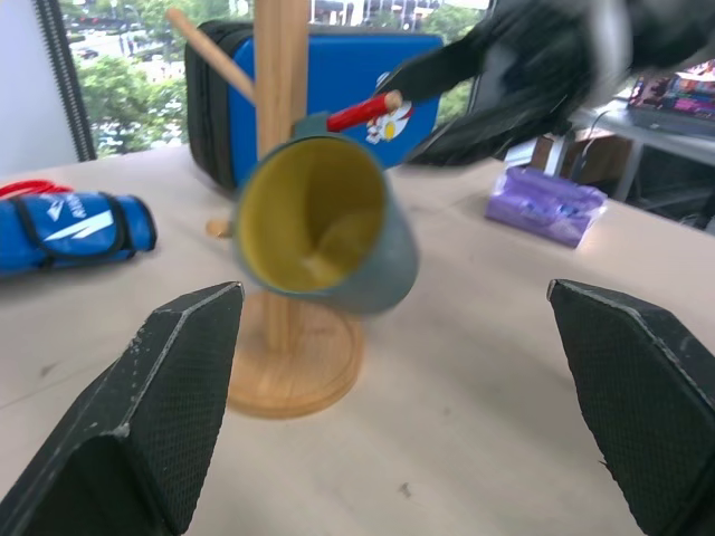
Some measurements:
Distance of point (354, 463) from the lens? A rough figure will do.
25 cm
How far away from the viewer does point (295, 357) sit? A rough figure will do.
31 cm
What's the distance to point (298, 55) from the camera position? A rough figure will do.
23 cm
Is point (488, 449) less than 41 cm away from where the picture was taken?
Yes
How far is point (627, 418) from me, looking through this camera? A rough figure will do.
7 cm
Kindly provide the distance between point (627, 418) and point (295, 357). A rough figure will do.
26 cm
